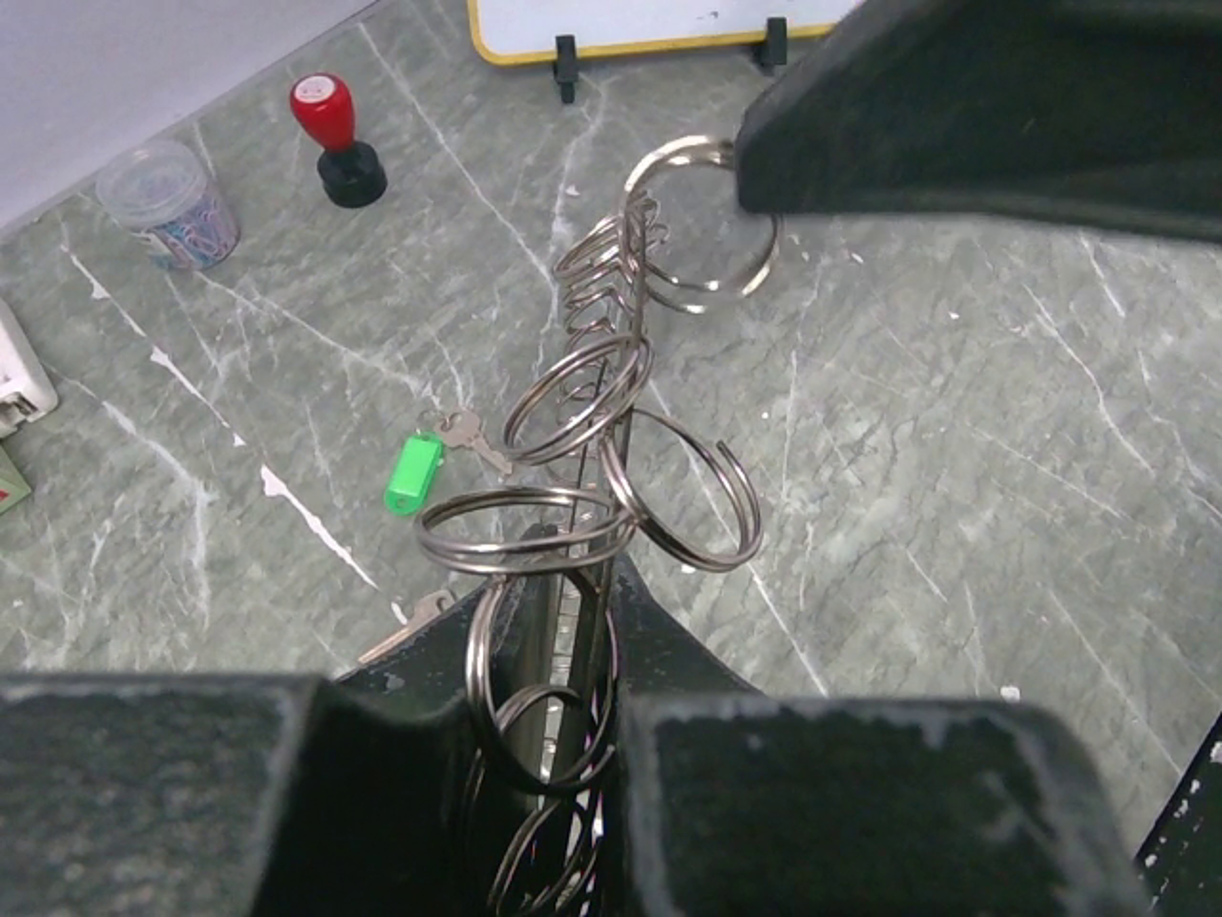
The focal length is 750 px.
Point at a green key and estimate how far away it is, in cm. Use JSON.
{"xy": [417, 463], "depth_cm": 40.2}
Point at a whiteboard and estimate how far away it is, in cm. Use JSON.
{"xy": [510, 29], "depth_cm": 51.0}
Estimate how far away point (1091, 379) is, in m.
0.417
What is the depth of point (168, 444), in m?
0.418
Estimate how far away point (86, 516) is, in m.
0.400
